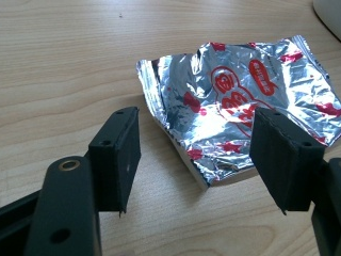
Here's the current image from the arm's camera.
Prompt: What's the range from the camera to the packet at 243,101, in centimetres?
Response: The packet at 243,101 sits about 17.1 cm away.

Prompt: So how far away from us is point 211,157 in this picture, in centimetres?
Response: The depth is 13.9 cm.

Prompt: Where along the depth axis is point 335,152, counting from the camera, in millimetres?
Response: Roughly 173 mm.

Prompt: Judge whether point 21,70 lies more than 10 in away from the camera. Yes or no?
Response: No

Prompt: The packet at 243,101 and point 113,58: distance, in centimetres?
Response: Just about 10.7 cm.

